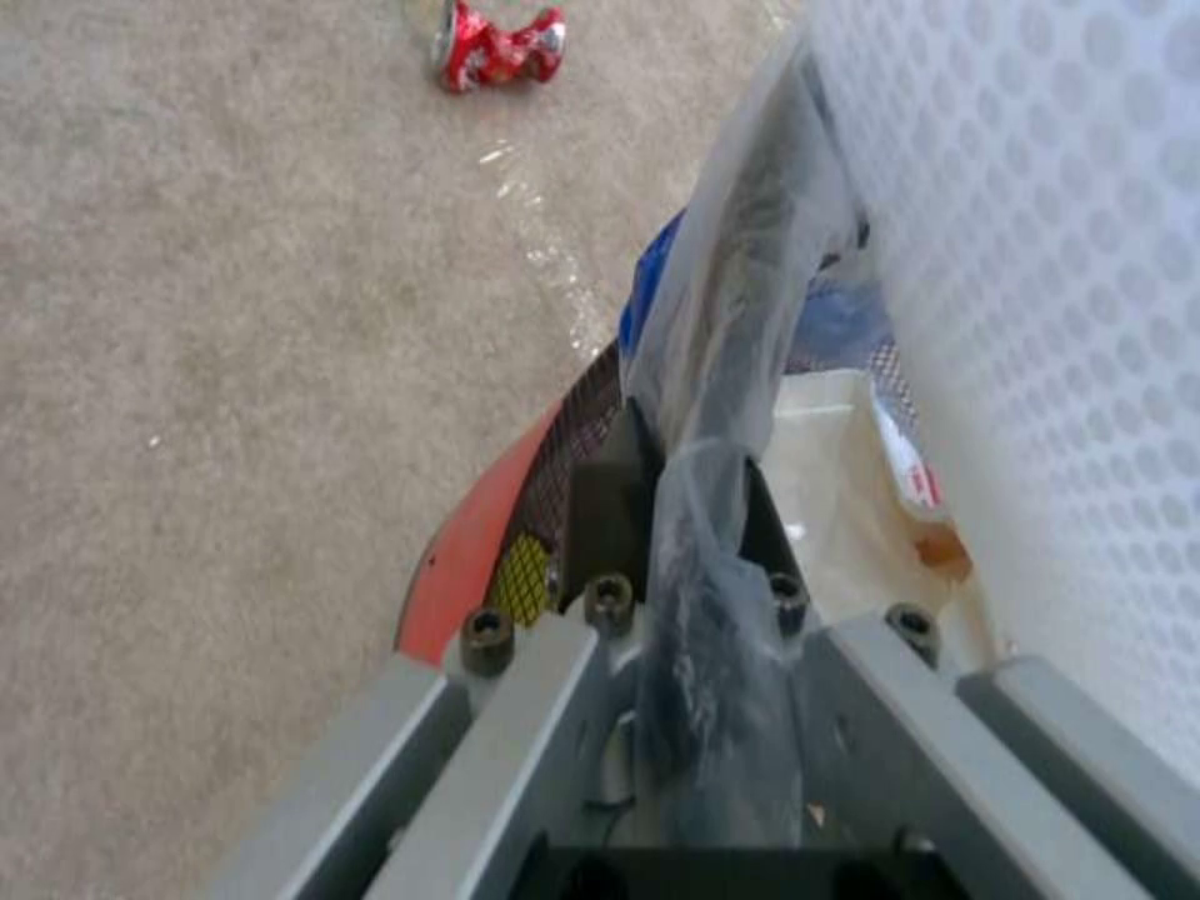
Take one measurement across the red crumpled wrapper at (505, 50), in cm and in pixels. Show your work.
True span ≈ 12.0 cm
Edge pixels: (433, 45), (563, 54)
Apparent span = √((563 − 433)² + (54 − 45)²) = 130 px
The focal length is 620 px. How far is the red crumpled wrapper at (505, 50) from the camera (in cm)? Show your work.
Distance from the camera = focal length × true span / apparent span = 620 × 12.0 / 130 = 57.2 cm
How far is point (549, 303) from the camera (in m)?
0.541
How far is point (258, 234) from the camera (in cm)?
44.9
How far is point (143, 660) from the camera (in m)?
0.335
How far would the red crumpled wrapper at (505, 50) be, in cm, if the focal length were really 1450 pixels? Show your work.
Distance from the camera = focal length × true span / apparent span = 1450 × 12.0 / 130 = 133.8 cm
